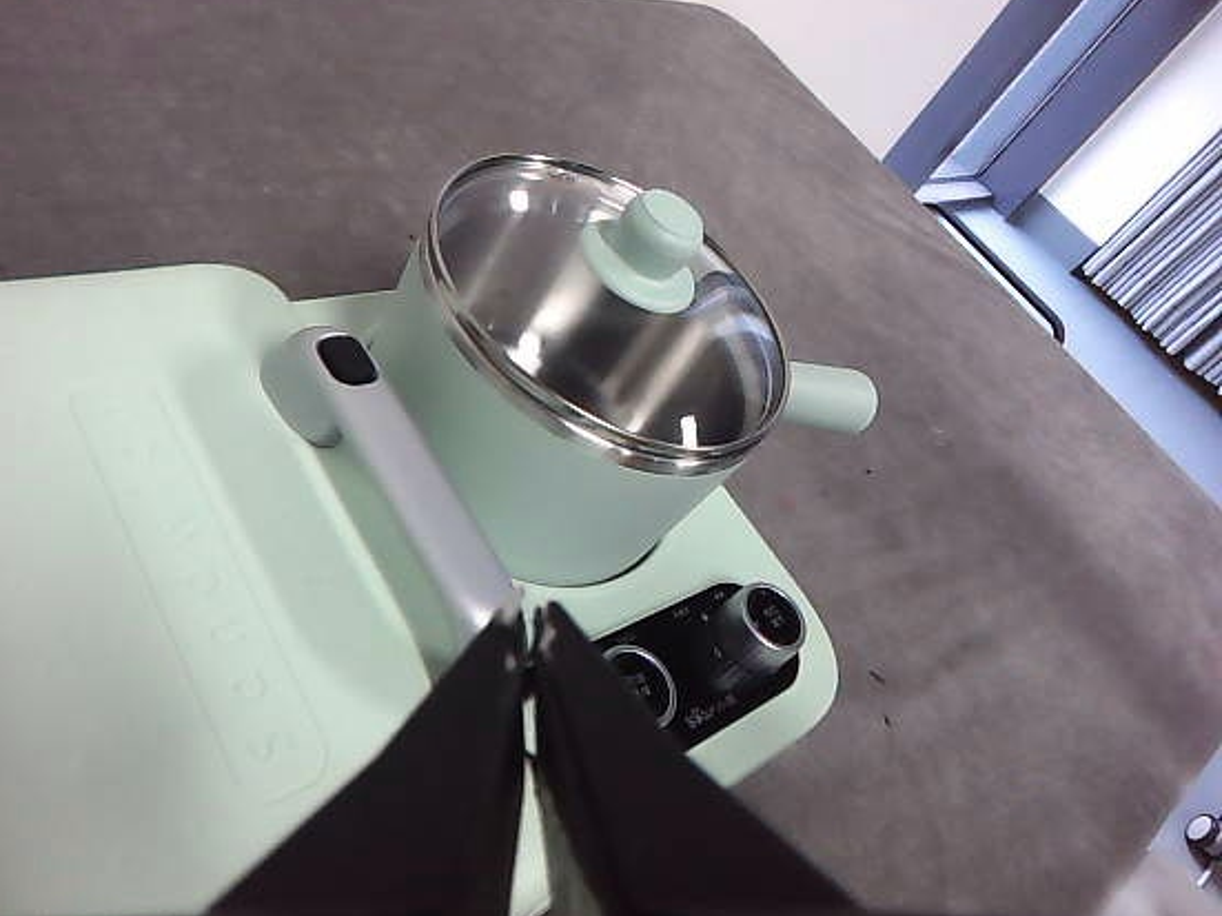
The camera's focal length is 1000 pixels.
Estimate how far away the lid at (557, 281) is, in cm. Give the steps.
Actual size ≈ 15.4 cm
Edge pixels: (432, 217), (783, 398)
Size in pixels = √((783 − 432)² + (398 − 217)²) = 395 px
Depth = focal length × actual size ÷ size in pixels = 1000 × 15.4 ÷ 395 = 39.0 cm
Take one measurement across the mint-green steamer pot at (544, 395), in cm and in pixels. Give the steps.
Actual size ≈ 16.1 cm
Edge pixels: (494, 159), (702, 499)
Size in pixels = √((702 − 494)² + (499 − 159)²) = 399 px
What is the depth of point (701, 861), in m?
0.071
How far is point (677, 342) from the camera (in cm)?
38.6
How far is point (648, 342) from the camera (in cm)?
37.7
